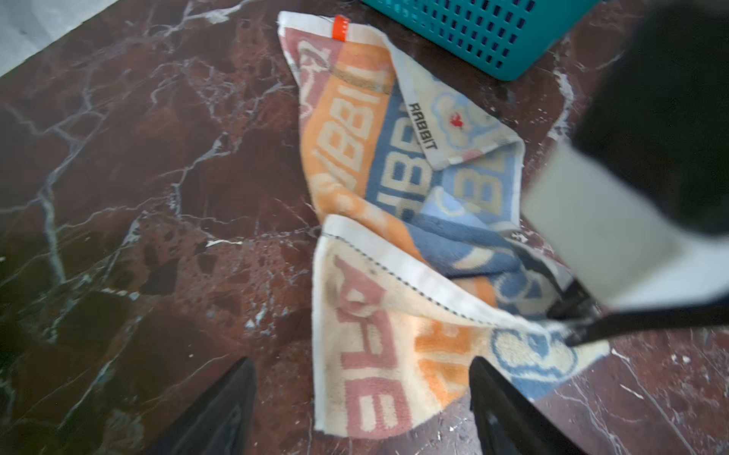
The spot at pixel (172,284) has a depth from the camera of 19 cm.
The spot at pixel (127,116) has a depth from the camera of 24 cm.
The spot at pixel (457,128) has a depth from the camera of 23 cm.
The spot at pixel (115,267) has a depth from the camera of 19 cm.
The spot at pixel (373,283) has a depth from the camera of 16 cm.
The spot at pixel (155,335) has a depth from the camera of 18 cm.
